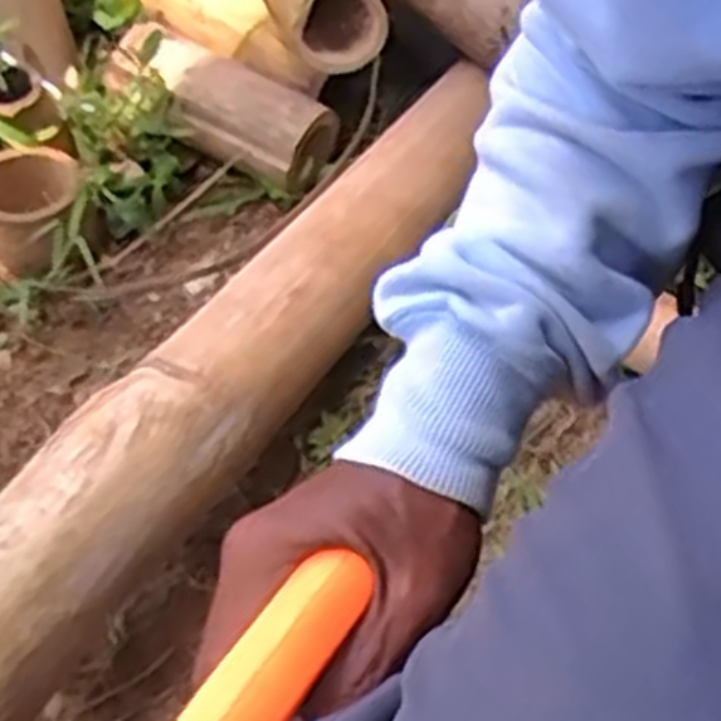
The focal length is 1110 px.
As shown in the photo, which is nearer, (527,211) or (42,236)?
(527,211)

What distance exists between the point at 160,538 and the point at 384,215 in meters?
0.285

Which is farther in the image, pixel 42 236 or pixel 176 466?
pixel 42 236

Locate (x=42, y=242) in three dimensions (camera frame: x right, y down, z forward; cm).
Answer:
(-22.5, -8.4, 83.0)

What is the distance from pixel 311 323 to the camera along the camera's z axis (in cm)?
72.6

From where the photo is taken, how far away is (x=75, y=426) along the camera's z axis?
2.079 feet

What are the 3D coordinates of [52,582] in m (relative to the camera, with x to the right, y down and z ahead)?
(-0.151, 0.111, 0.574)

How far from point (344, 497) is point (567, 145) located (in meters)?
0.151

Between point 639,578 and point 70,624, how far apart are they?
0.421 m

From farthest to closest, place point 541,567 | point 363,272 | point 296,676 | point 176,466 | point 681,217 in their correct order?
point 363,272 > point 176,466 > point 681,217 > point 296,676 > point 541,567

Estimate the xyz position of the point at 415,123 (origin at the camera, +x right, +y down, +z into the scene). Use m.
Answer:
(0.045, -0.186, 0.871)

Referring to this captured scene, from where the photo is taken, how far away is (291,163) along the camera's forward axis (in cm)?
89.0

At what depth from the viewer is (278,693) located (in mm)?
355

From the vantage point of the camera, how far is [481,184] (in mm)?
436

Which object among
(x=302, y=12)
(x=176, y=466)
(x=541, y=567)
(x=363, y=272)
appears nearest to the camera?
(x=541, y=567)

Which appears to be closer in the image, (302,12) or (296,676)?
(296,676)

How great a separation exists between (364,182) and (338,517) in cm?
47.7

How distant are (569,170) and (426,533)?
0.141m

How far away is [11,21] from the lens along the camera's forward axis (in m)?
0.886

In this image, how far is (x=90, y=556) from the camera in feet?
1.941

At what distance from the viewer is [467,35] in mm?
874

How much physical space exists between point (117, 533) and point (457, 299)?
283 mm

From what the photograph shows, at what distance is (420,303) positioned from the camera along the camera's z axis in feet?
1.364
